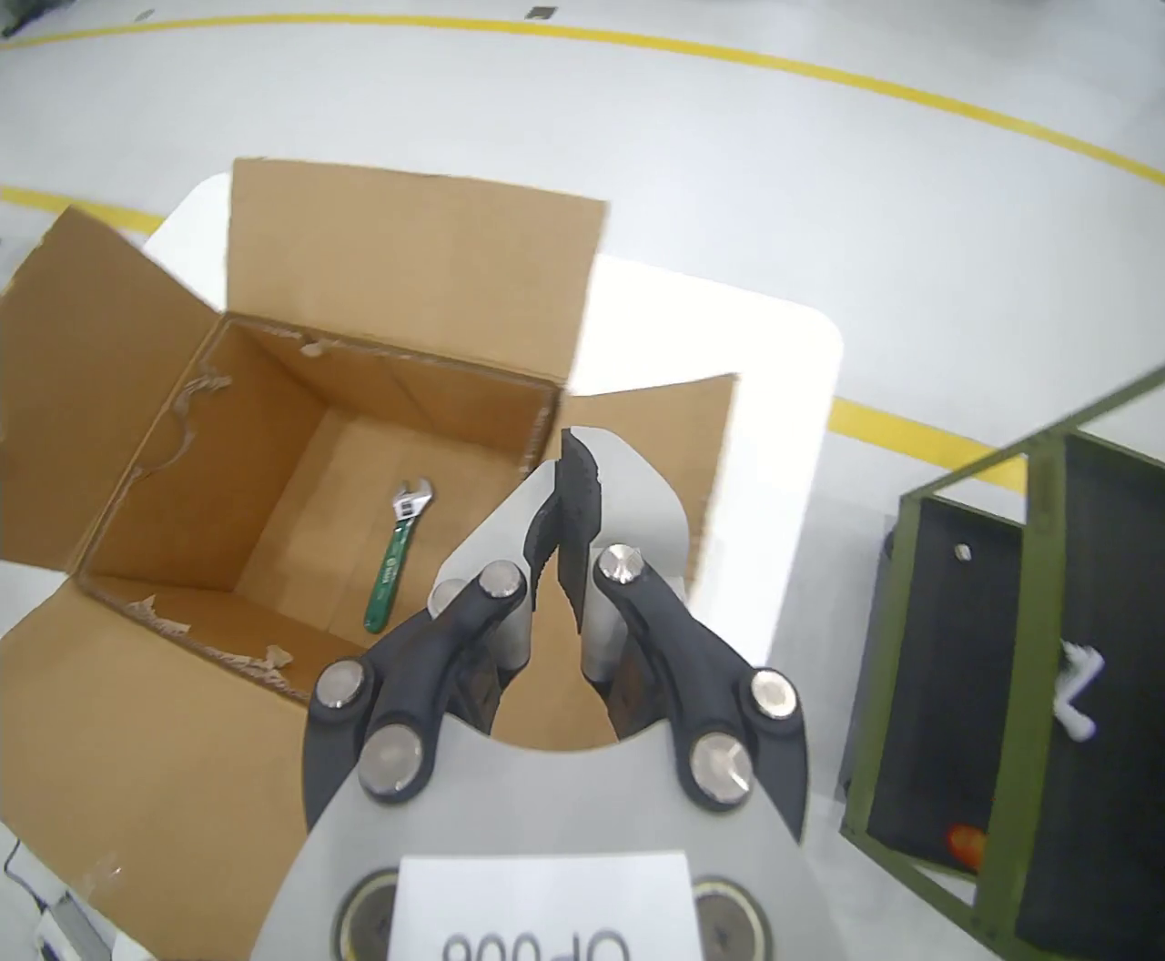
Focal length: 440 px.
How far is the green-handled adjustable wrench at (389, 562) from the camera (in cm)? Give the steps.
True size ≈ 13.5 cm
Edges: (365, 628), (415, 491)
Size in the image = sqrt((415 - 365)^2 + (628 - 491)^2) = 146 px
Depth = focal length * true size / size in the image = 440 * 13.5 / 146 = 40.7 cm
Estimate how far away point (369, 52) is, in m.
1.787
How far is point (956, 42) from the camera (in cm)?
156.7
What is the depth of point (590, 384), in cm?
47.8
